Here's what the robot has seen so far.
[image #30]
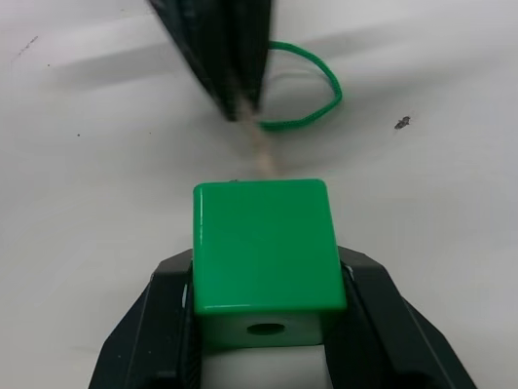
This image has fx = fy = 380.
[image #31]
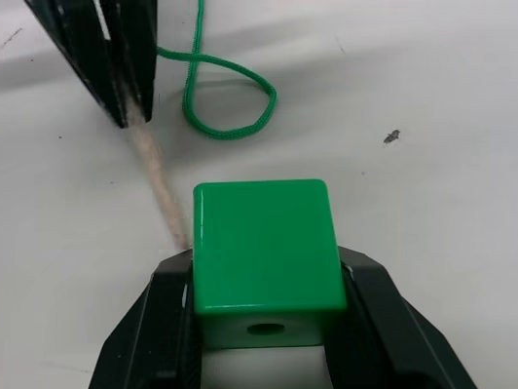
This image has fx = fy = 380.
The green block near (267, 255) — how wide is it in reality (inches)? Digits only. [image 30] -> 1.0
